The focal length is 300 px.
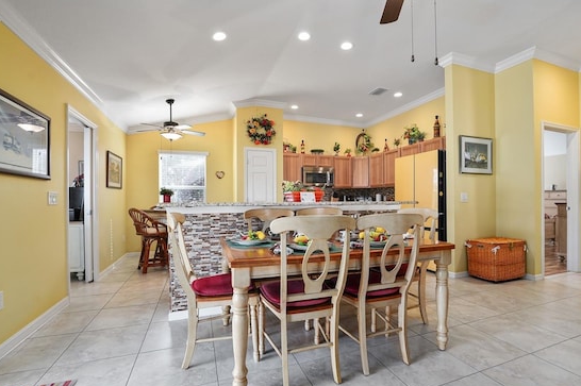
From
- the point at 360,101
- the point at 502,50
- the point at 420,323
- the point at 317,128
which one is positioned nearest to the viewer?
the point at 420,323

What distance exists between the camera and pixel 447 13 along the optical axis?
312 cm

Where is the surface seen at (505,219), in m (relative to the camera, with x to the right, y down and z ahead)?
(3.12, 0.39, 4.27)

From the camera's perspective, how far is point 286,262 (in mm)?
1687

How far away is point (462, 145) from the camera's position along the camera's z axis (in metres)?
4.15

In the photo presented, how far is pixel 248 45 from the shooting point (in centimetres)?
346

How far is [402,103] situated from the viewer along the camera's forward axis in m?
6.03

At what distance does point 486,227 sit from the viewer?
4321 mm

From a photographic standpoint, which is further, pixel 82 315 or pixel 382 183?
pixel 382 183

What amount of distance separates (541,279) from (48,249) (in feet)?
19.0

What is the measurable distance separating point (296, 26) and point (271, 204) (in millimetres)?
1882

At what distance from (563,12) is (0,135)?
5.26 m

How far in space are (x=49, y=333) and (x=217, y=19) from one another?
3109 millimetres

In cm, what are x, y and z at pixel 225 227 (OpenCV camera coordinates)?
(-64, 34, 300)

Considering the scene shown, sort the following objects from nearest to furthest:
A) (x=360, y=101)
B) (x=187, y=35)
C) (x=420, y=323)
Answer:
(x=420, y=323) < (x=187, y=35) < (x=360, y=101)

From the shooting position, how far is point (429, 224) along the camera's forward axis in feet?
13.8

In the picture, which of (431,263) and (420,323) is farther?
(431,263)

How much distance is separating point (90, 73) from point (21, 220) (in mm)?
1886

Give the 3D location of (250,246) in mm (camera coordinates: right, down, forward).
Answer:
(-283, 384, 2177)

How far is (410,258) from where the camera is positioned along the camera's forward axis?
1.97 meters

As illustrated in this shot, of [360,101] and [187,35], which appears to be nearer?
[187,35]

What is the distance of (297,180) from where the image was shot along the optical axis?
629 cm

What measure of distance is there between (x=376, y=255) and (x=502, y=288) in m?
2.72
